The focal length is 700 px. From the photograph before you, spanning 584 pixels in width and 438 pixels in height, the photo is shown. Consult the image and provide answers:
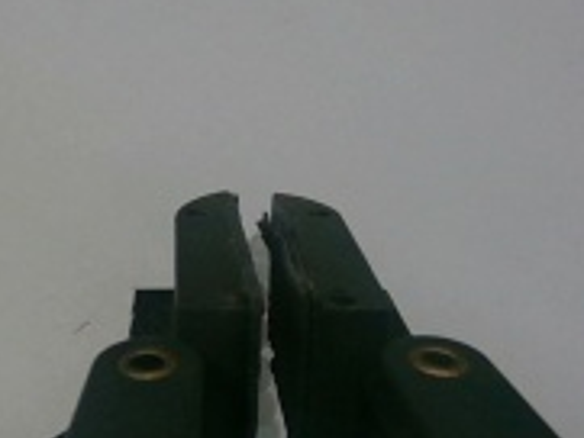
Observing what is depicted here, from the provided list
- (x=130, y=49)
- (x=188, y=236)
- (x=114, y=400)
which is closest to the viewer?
(x=114, y=400)

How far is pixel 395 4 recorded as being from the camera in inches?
11.25

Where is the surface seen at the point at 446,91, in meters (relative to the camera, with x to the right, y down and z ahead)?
(0.054, -0.045, 0.259)

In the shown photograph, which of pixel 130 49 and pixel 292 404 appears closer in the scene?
pixel 292 404

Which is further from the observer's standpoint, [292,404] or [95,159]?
[95,159]

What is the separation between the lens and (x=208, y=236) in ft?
0.31

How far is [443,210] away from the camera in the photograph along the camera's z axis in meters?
0.23

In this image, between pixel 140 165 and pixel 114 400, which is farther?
pixel 140 165

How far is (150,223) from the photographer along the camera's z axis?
0.22 metres

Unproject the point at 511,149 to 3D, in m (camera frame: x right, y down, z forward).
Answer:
(0.072, -0.023, 0.245)

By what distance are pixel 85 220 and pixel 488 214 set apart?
12.7 cm

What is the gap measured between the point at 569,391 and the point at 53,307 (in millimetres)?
145

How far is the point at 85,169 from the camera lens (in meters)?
0.23

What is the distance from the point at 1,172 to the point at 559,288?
180 millimetres

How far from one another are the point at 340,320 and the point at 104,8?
241mm

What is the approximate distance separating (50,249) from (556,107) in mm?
179

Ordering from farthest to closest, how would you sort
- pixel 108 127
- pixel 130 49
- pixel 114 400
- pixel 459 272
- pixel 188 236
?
pixel 130 49
pixel 108 127
pixel 459 272
pixel 188 236
pixel 114 400

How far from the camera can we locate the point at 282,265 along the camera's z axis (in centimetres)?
9.1

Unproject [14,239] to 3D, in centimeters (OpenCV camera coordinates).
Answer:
(-8.9, 0.7, 21.5)

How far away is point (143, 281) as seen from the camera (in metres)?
0.21

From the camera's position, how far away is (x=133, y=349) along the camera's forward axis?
0.243 ft

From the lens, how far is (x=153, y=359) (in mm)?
74

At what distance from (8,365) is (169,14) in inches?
6.15
